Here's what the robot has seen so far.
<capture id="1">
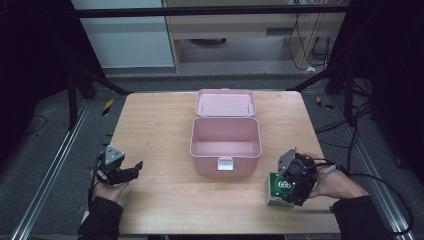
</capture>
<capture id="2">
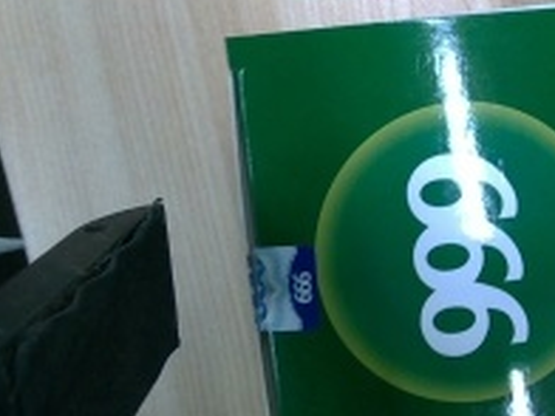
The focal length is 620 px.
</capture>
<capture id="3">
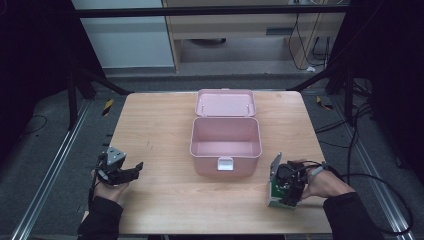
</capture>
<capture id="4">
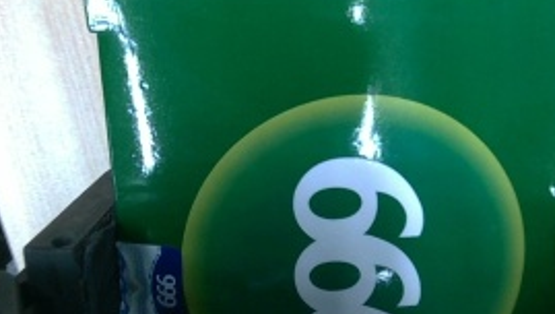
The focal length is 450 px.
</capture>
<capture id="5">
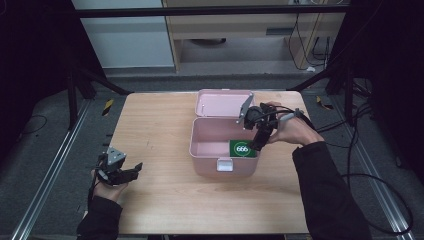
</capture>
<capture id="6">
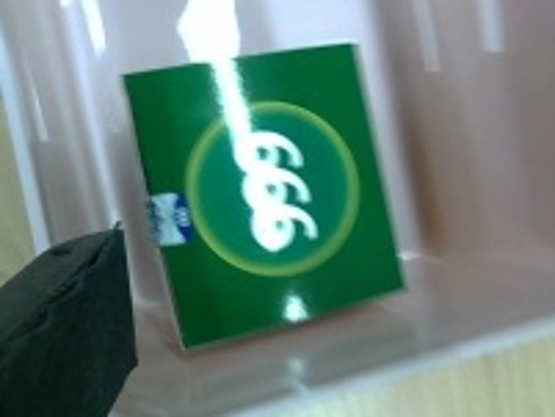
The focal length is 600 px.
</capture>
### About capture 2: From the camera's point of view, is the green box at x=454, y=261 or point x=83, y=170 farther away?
Point x=83, y=170.

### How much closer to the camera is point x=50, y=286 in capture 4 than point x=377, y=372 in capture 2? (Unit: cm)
4.4 centimeters.

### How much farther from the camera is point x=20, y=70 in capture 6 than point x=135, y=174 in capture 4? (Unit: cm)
6.4 centimeters.

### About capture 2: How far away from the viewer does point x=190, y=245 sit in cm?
18.9 centimeters.

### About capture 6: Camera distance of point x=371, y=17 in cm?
27.1 centimeters.

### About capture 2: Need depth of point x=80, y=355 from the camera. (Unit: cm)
7.5 centimeters.

